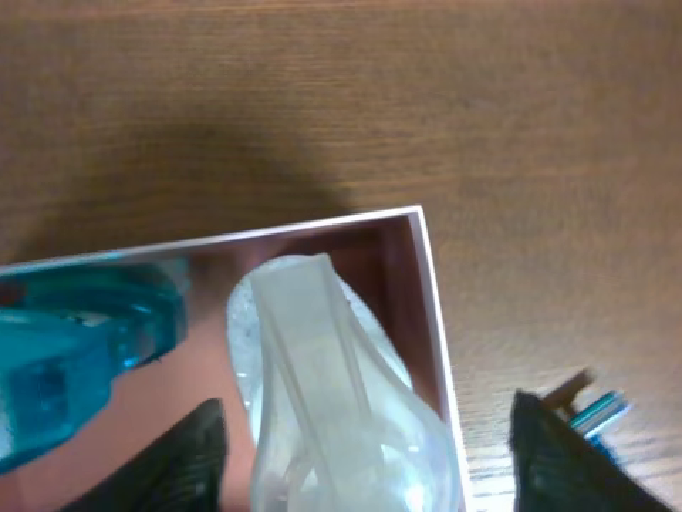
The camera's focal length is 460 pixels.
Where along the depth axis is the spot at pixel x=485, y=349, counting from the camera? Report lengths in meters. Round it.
0.25 meters
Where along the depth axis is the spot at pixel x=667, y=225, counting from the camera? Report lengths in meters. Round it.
0.26 meters
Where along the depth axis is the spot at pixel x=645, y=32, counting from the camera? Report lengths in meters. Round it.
0.26 meters
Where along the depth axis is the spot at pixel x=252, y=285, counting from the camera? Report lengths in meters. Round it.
0.14 meters
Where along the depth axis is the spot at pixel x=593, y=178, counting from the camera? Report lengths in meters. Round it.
0.25 meters
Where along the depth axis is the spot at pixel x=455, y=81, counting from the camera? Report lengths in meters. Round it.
0.25 meters
